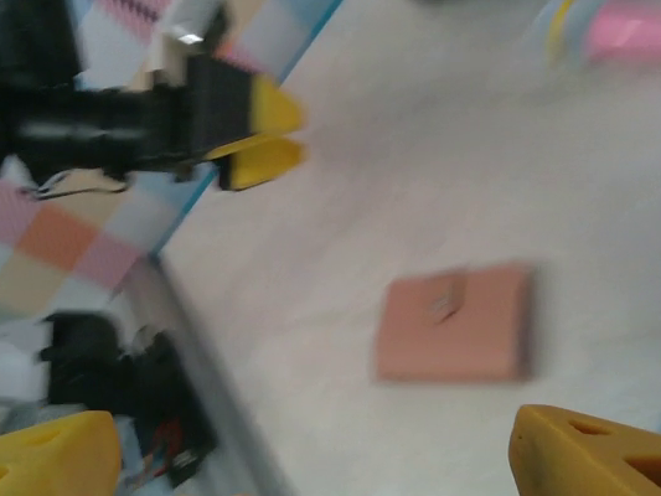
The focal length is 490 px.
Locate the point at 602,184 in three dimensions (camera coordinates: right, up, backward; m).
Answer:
(0.178, 0.042, -0.327)

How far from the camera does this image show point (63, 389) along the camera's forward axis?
42.1cm

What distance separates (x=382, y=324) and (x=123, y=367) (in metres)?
0.266

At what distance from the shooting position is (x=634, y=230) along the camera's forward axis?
0.987 ft

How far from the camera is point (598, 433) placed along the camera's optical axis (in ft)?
0.259

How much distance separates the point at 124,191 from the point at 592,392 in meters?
0.659

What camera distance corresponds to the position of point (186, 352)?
1.759ft

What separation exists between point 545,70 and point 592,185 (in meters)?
0.126

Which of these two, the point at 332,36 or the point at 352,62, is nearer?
the point at 352,62

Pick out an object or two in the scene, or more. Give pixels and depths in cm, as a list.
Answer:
- card holder [455,323]: 32.3 cm

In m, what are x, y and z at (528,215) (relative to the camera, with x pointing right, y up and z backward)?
(0.140, 0.023, -0.352)

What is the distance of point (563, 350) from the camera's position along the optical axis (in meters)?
0.294

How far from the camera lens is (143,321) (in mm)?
657

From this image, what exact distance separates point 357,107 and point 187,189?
0.342 meters

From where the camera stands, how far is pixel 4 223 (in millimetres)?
649

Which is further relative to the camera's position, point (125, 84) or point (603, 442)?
point (125, 84)

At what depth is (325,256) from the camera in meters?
0.475

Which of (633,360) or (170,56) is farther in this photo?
(170,56)
